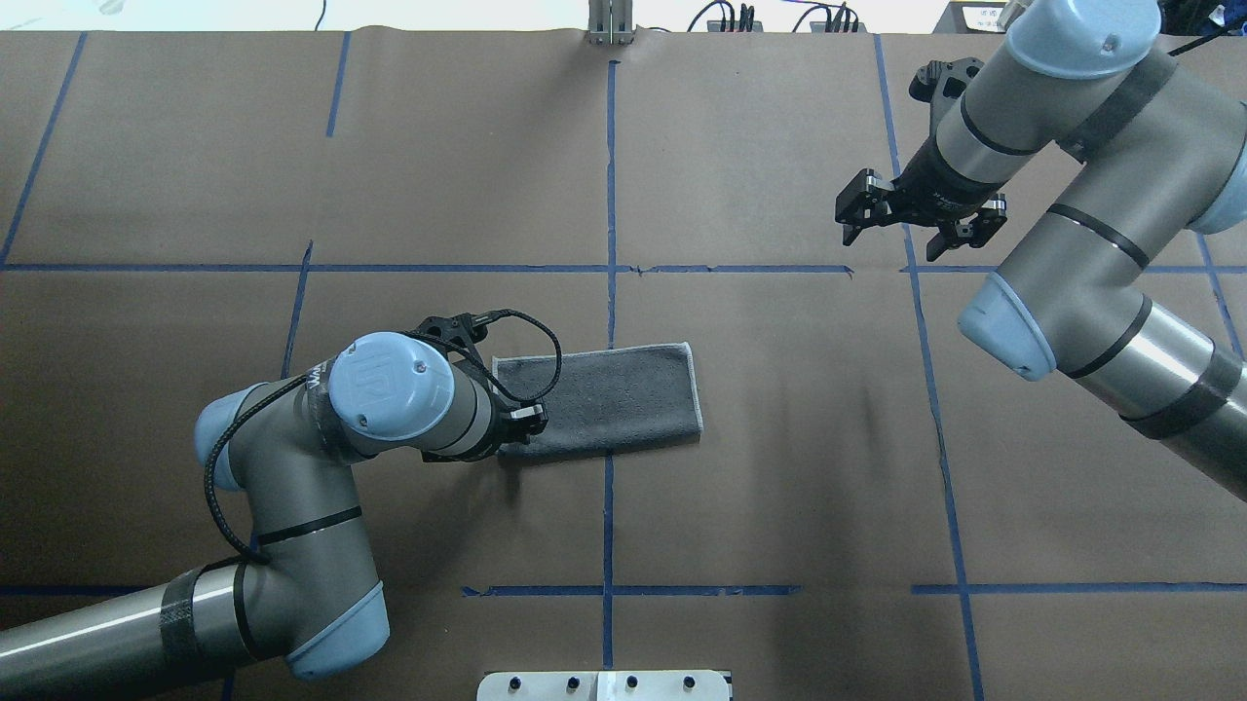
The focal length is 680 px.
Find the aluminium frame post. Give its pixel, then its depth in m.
(610, 21), 0.990 m
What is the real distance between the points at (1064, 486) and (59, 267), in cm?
128.7
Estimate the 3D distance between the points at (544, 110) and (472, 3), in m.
0.376
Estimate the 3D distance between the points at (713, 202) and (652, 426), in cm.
33.3
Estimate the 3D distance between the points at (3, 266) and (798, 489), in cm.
105.3
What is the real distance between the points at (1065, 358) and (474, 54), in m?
0.887
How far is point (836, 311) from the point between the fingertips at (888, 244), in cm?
16.2
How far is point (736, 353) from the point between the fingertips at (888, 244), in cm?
22.2
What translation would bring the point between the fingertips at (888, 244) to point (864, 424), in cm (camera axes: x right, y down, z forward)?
0.7, 20.3, 9.3
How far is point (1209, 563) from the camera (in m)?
0.773
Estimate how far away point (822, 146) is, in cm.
97.3
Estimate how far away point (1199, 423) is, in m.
0.458
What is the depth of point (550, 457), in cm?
80.7
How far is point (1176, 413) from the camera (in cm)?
46.2
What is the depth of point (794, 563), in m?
0.768
